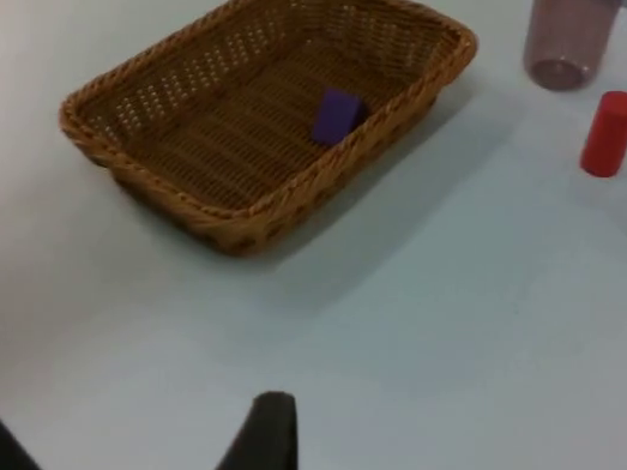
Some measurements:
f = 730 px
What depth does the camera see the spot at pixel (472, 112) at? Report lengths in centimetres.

61.7 cm.

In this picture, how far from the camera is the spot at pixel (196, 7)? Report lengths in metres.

0.725 m.

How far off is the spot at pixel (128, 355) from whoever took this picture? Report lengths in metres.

0.451 m.

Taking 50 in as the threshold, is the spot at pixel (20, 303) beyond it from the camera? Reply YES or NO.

NO.

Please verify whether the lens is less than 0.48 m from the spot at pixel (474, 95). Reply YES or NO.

NO.

